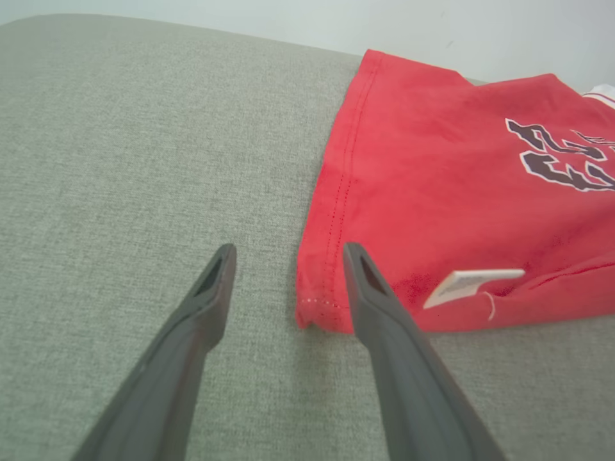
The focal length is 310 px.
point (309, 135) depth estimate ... 21.8 cm
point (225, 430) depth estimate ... 10.9 cm
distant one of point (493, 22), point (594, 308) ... Point (493, 22)
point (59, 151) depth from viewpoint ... 17.2 cm
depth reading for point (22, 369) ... 10.6 cm
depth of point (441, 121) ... 25.6 cm
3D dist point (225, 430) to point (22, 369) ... 8.2 cm
